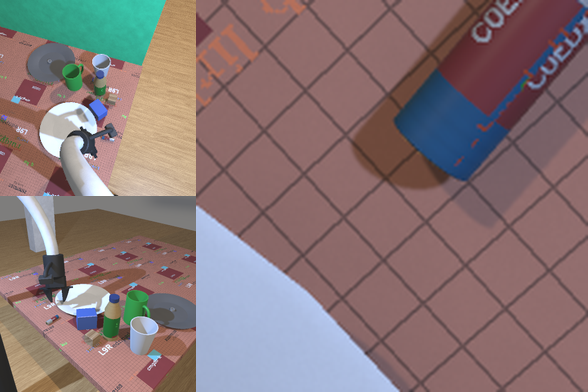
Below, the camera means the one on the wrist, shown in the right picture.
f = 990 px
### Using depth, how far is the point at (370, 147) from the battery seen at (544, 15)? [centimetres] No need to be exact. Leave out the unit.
4

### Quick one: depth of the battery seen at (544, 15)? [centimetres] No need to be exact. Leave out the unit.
13

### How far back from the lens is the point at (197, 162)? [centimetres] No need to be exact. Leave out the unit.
16

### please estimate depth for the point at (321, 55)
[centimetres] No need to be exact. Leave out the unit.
16

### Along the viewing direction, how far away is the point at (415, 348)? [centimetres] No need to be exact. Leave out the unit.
16

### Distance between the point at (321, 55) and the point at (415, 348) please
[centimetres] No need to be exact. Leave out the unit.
5

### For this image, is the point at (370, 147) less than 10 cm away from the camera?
Nope

